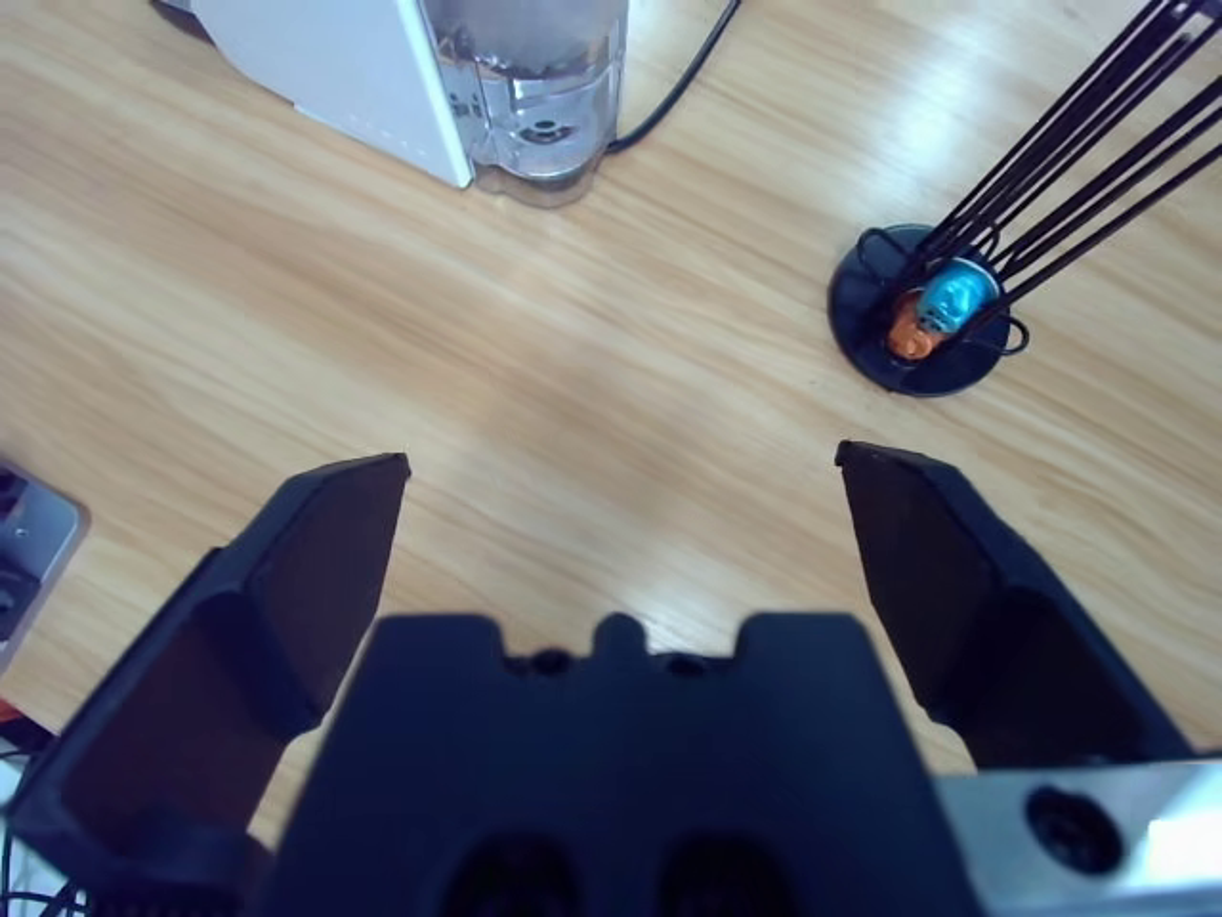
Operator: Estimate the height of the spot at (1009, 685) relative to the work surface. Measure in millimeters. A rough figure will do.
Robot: 247
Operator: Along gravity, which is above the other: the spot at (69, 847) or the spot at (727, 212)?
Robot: spot at (69, 847)
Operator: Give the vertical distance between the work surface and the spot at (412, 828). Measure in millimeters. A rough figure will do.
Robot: 278
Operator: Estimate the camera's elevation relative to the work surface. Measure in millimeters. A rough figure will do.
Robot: 323
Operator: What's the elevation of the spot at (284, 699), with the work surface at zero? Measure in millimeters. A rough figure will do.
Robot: 235
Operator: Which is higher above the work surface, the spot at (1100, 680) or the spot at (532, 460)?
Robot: spot at (1100, 680)
